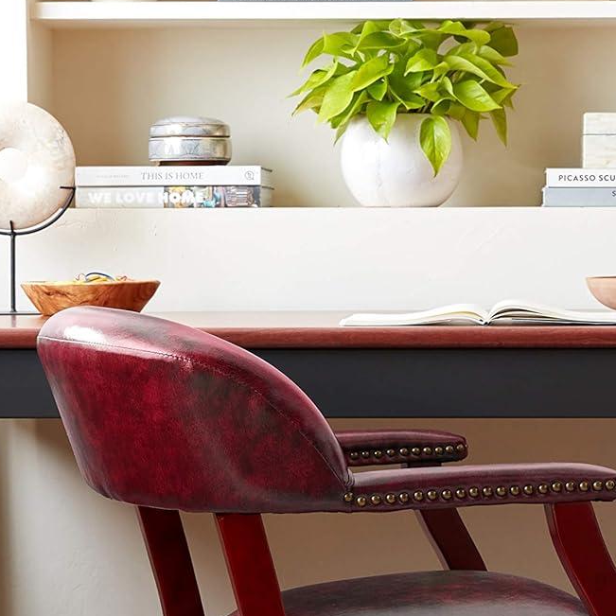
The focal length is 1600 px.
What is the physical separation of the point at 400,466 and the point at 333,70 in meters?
0.81

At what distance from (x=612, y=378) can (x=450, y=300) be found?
609 millimetres

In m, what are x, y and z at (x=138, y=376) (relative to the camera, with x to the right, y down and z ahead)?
(-0.17, 0.07, 1.60)

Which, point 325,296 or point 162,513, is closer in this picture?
point 162,513

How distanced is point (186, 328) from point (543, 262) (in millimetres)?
1142

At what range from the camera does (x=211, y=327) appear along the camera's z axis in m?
2.12

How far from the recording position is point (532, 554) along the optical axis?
269 cm

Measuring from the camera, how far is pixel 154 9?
2.67 meters

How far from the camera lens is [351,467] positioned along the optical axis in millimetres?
2091

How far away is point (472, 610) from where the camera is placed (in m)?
1.74

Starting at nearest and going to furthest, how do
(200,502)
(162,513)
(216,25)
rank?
(200,502) < (162,513) < (216,25)

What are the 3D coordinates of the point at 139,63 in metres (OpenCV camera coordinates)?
(-0.29, -0.43, 2.87)

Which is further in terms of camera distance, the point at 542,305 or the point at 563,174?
the point at 563,174

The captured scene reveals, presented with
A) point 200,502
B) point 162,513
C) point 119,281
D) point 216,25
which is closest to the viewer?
point 200,502

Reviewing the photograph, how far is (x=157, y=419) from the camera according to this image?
5.23 feet

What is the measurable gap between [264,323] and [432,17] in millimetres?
723

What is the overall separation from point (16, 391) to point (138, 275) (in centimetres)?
57

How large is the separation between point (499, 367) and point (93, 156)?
3.51 ft

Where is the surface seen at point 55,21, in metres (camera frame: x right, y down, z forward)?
(-0.42, -0.47, 2.73)

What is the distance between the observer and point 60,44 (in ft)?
9.46

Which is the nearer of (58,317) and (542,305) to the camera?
(58,317)

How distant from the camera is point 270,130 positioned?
9.36 feet

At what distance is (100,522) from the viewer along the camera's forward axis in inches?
107
